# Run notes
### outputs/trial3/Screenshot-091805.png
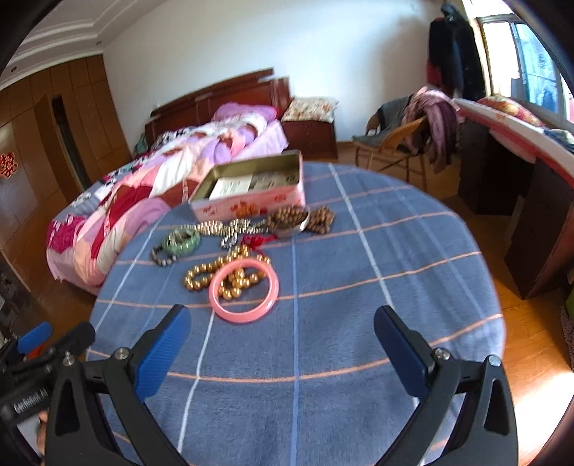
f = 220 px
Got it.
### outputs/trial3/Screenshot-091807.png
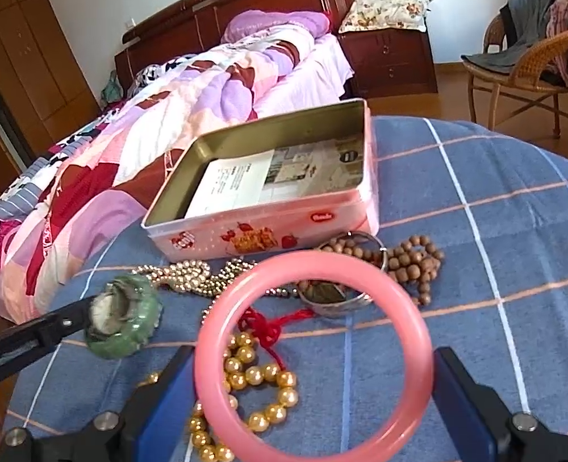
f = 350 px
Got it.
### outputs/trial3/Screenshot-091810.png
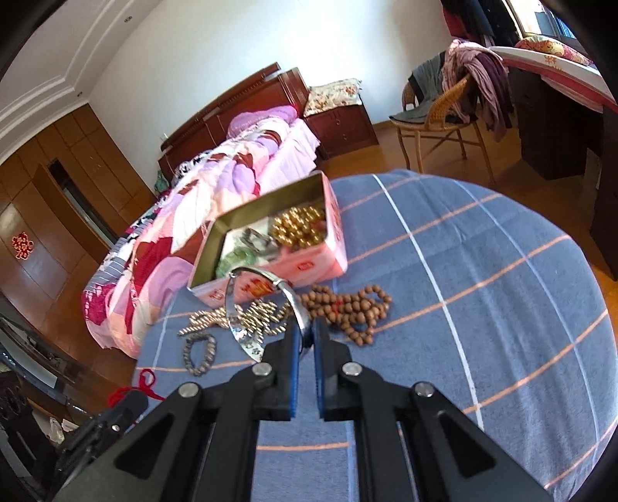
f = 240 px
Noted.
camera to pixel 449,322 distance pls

Approx. 156mm.

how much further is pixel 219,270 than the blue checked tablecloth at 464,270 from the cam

Approx. 161mm.

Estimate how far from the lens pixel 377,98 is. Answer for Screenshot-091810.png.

Approx. 1818mm.

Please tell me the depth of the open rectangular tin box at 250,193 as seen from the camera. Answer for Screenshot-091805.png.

Approx. 341mm.

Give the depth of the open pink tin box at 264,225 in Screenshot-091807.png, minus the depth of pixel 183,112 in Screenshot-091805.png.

-1938mm.

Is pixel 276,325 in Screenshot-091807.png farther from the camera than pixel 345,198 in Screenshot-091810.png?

No.

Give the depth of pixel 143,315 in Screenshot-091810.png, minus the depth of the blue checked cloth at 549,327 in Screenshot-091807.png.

488mm.

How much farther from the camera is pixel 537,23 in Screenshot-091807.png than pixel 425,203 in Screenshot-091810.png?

622mm.

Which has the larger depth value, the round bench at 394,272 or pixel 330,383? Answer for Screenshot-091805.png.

The round bench at 394,272.

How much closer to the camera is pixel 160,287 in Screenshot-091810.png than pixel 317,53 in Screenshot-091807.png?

1032mm.

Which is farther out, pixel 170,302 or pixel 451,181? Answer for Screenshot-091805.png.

Pixel 451,181.

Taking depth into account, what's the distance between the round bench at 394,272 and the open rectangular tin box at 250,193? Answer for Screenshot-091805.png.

Approx. 239mm.

